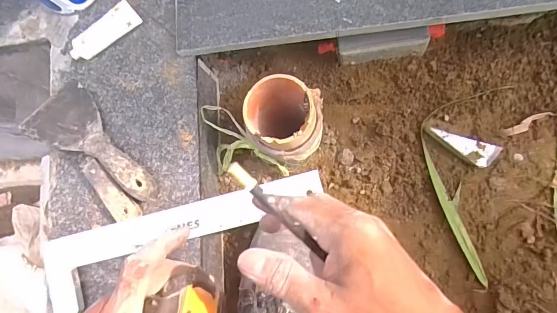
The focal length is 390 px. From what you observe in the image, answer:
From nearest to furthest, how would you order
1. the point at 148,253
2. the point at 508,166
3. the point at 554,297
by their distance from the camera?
the point at 148,253, the point at 554,297, the point at 508,166

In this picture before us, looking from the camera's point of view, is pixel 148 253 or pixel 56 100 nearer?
pixel 148 253

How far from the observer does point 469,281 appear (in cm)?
49.1

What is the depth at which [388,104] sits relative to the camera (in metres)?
0.546

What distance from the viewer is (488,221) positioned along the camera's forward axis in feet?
1.665

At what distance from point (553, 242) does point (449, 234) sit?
12.0cm

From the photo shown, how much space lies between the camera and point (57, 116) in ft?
1.689

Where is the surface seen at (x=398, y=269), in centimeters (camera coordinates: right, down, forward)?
(6.7, 6.3, 21.5)

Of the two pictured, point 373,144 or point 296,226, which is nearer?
point 296,226

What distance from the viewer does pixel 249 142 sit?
20.25 inches

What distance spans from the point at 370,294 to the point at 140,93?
0.417 meters

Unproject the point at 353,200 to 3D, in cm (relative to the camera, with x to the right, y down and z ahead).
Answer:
(10.3, 6.0, 53.7)

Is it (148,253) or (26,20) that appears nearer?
(148,253)

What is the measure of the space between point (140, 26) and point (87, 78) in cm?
10.3

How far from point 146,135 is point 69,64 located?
16.0 cm

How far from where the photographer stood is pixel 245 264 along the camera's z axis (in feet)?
0.768

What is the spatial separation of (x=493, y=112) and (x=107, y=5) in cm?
55.4

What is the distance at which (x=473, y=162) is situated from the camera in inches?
20.33

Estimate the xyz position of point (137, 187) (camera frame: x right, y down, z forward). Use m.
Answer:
(-0.172, 0.038, 0.475)

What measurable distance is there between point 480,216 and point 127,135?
47.7 cm

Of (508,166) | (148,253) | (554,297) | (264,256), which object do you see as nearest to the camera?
(264,256)

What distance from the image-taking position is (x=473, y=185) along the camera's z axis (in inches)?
20.52

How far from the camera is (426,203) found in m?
0.520
